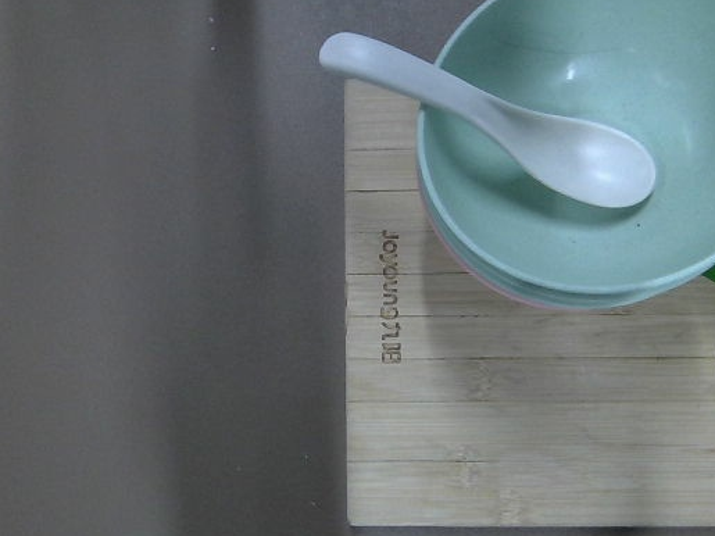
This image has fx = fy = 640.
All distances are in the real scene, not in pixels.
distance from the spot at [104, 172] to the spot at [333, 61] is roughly 0.18m
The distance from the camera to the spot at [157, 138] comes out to 0.37m.
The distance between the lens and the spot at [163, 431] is 0.35m.
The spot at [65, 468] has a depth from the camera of 0.36m.
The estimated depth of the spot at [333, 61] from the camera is 0.25m.
